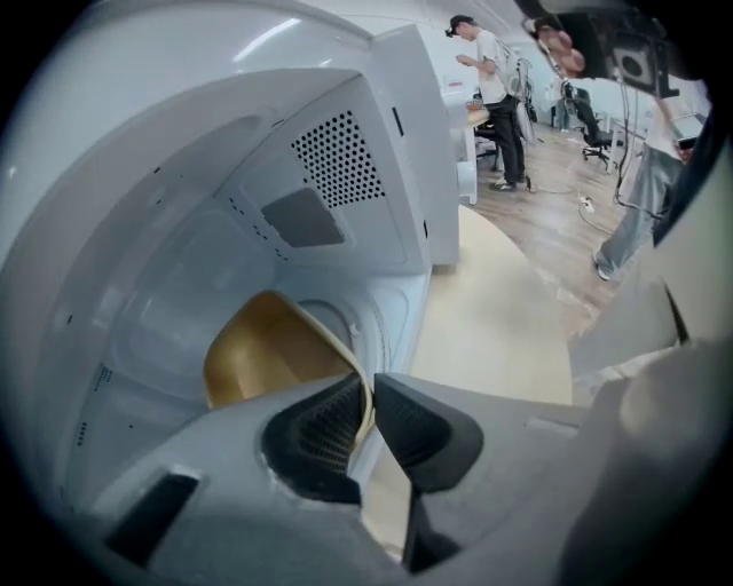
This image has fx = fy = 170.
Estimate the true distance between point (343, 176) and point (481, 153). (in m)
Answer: 2.974 m.
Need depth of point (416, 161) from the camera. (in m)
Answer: 0.125 m.
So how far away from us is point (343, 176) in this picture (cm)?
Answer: 12.1 cm.
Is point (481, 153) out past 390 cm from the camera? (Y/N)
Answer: N.
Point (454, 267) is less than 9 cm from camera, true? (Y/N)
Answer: N.
